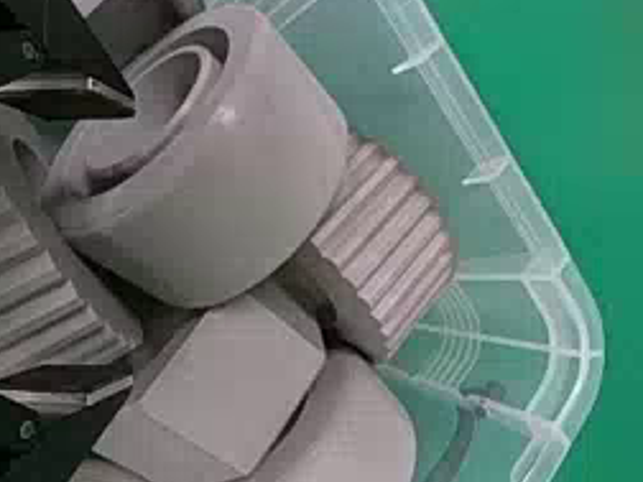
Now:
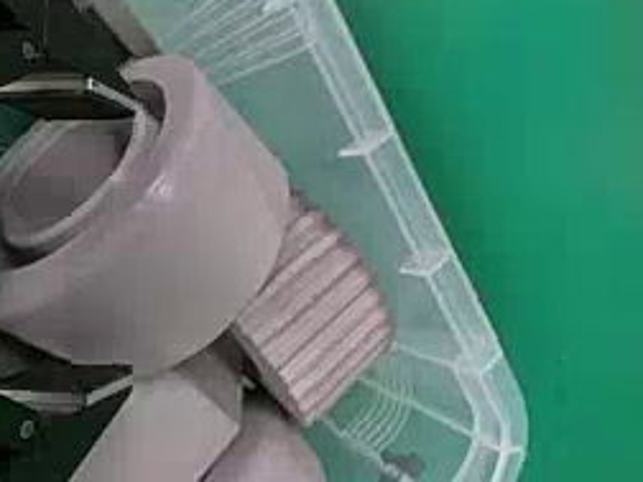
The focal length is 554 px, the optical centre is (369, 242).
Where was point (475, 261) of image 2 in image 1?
hidden
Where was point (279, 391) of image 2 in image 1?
[358, 319]
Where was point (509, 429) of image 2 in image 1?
[586, 333]
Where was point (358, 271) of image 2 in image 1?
[418, 194]
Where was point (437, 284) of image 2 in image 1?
[500, 188]
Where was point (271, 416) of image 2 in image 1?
[349, 355]
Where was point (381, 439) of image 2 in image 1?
[456, 376]
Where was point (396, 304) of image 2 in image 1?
[458, 223]
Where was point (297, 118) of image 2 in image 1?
[346, 47]
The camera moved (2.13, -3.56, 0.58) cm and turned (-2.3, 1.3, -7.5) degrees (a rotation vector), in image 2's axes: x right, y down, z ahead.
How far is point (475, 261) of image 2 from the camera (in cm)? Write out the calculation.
In image 1: hidden, so can't triangulate
Depth ≈ 39.8 cm
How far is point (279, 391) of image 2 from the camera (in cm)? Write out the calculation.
In image 1: (358, 319)
Lens distortion: small
Without the rotation = (358, 319) rotated by (2.3, -1.3, 7.5) degrees = (337, 294)
Disparity in y = 294 − 391 = -97 px
Pixels from centre = 294 − 242 = 52 px
Depth = (focal length × move down − pixels from centre × move ahead) ÷ disparity = (554 × (-3.56) − 52 × 0.58) ÷ (-97) = (-1972.24 − 30.16) ÷ (-97) = -2002.4 ÷ (-97) = 20.6 cm
